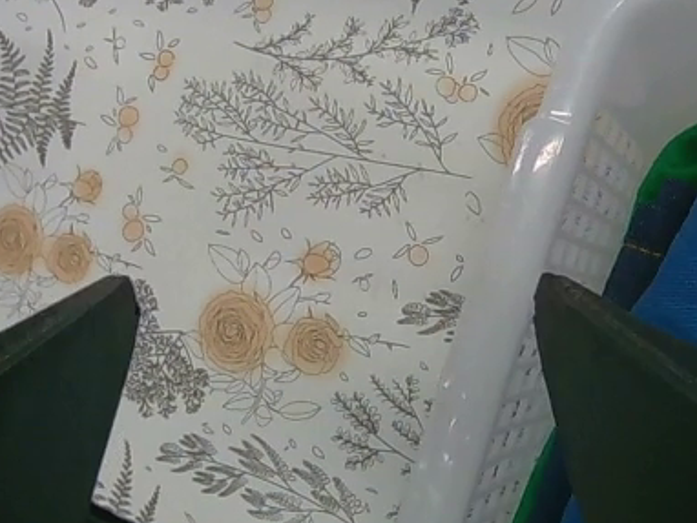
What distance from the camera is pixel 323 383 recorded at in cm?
33.5

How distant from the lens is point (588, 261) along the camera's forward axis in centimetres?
23.6

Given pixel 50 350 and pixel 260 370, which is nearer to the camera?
pixel 50 350

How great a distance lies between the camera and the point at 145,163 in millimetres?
370

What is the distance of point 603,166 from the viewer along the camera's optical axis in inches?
8.66

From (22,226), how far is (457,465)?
293mm

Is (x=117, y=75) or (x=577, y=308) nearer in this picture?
(x=577, y=308)

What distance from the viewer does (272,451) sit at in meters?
0.343

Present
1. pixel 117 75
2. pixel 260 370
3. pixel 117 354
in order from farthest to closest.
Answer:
pixel 117 75 > pixel 260 370 > pixel 117 354

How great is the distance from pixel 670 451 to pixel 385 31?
0.271 m

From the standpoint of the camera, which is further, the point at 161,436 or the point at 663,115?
the point at 161,436

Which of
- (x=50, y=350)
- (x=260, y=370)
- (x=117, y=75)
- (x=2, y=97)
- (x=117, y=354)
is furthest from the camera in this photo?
(x=2, y=97)

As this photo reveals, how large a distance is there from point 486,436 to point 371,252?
13.5 cm

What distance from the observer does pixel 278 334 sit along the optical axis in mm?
343

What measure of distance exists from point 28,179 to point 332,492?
0.236 m

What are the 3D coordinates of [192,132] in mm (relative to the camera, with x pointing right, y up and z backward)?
(-79, 66, -361)

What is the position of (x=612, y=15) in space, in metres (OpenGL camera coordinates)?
(0.075, 0.070, -0.198)

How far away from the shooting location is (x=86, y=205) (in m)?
0.381

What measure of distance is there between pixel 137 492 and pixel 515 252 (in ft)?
0.827

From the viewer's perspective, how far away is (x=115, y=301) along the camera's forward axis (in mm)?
138

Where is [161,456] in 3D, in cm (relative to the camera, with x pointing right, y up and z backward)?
(-9.3, -9.6, -36.2)

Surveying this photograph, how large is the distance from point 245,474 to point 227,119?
17.2 cm

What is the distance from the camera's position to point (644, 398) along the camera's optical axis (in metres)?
0.100
